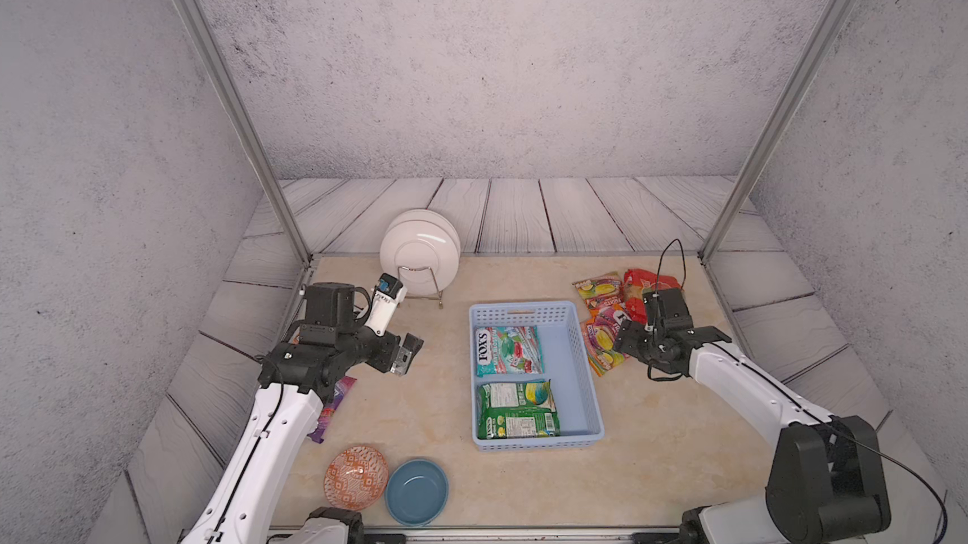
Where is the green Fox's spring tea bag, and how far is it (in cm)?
(520, 409), 87.8 cm
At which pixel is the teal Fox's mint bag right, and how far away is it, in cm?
(509, 349), 100.3 cm
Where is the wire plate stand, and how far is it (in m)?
(439, 296), 1.106 m
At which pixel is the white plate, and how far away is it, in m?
(421, 247), 1.029 m
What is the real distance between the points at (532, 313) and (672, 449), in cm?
41.5
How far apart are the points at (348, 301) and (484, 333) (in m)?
0.490
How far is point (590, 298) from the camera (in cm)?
111.0
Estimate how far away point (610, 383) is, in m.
0.966
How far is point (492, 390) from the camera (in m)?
0.909
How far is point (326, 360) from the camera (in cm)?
51.7
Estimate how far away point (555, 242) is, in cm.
124.3
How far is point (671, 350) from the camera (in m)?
0.641
